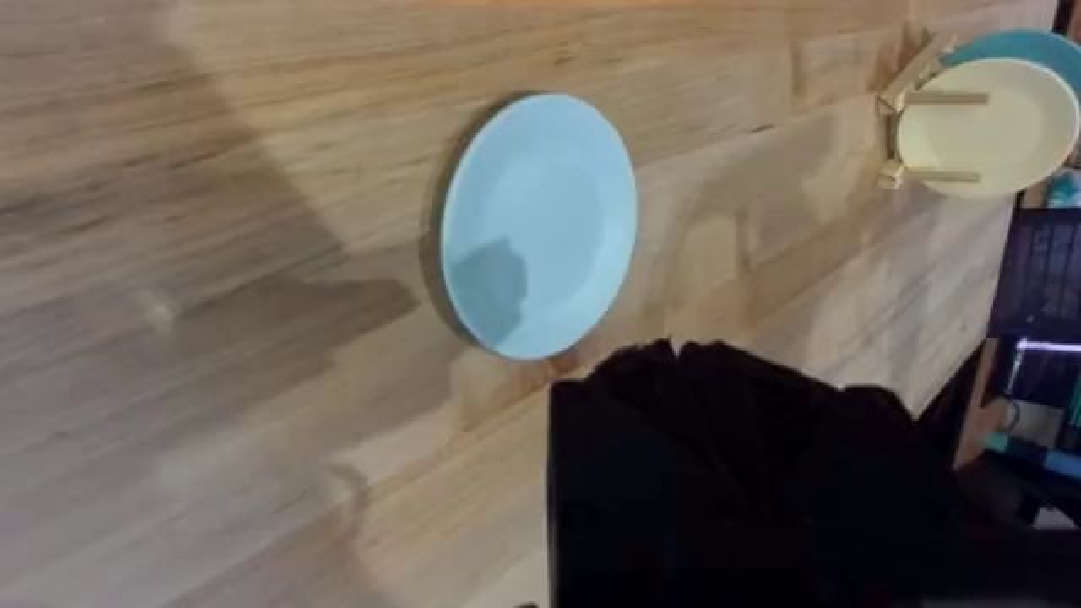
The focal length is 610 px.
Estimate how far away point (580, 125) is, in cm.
26.6
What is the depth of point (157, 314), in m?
0.181
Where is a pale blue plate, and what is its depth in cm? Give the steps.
Location: (537, 227)
Endpoints: (538, 95), (538, 357)
Size in the image = 357 - 95 = 262 px
Real size ≈ 11.4 cm
Distance from the camera = focal length · real size / size in the image = 610 · 11.4 / 262 = 26.5 cm
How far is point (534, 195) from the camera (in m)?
0.263
